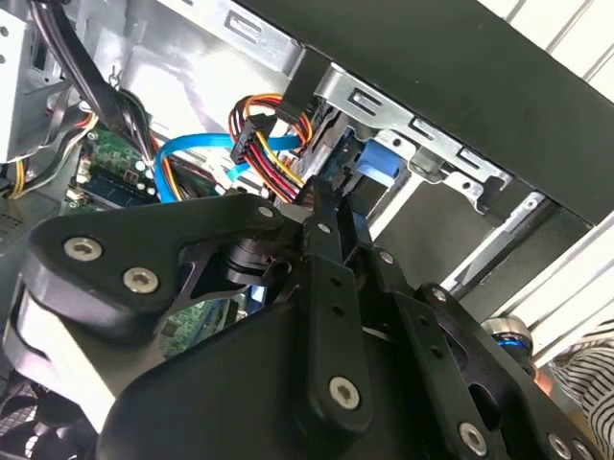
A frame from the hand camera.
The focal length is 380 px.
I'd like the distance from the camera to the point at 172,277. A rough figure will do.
7 cm
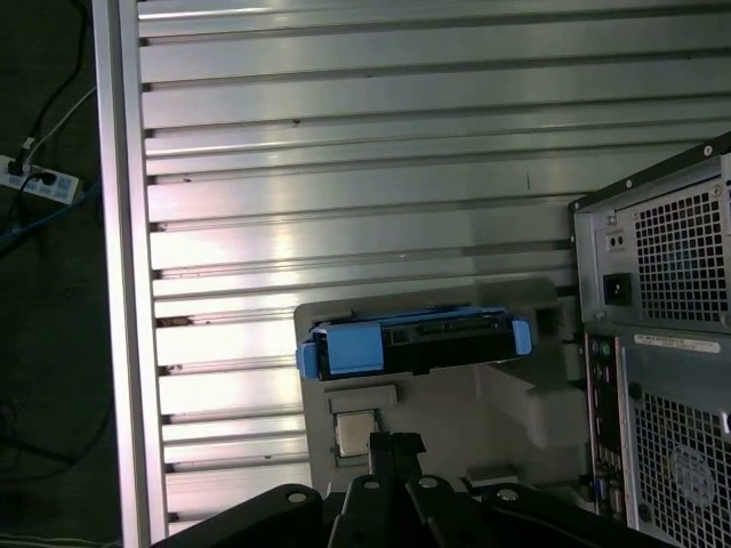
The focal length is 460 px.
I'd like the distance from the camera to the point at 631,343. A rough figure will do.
31 cm
